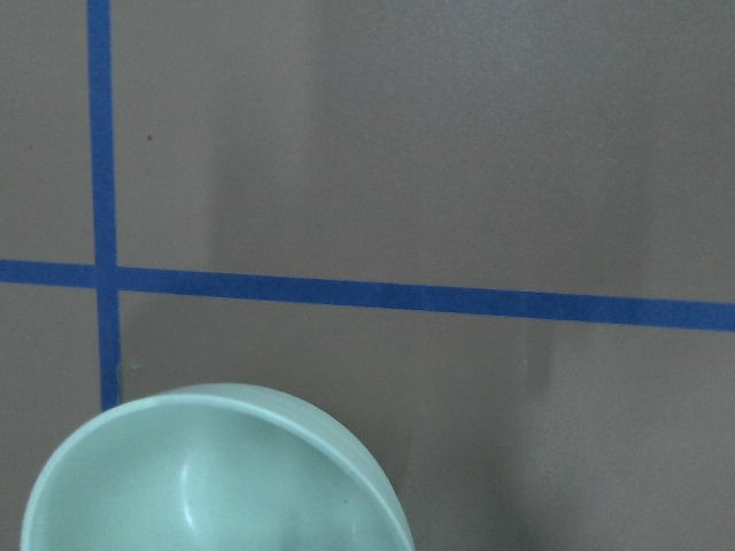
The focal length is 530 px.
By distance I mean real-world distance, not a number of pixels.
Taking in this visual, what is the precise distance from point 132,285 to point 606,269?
0.608 feet

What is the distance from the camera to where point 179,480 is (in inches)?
8.19

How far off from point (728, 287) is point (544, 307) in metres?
0.062

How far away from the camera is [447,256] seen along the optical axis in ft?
0.647

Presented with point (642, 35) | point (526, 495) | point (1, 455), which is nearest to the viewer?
point (642, 35)

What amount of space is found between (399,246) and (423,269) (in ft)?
0.041

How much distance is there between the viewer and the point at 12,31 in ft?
0.695

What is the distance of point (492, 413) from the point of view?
20.3 cm

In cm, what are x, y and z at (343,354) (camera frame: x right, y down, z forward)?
(-0.9, 3.2, 20.9)

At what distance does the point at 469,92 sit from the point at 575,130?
0.129 feet

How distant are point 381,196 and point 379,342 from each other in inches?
2.21

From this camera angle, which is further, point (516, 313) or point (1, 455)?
point (1, 455)

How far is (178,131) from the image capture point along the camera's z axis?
0.207 meters

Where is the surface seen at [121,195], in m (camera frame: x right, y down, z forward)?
(-0.100, -0.032, 0.215)

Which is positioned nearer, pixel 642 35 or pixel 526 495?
pixel 642 35

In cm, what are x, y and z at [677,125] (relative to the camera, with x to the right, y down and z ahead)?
(10.5, -5.0, 17.9)

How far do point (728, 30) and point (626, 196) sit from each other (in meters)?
0.061

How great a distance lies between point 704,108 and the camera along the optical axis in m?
0.177

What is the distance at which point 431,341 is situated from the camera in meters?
0.203

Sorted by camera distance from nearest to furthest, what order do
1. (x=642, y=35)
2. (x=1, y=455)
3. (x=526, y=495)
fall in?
1. (x=642, y=35)
2. (x=526, y=495)
3. (x=1, y=455)

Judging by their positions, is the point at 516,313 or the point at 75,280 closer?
the point at 516,313

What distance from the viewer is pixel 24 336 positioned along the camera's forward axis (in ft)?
0.759

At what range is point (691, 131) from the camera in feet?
0.585
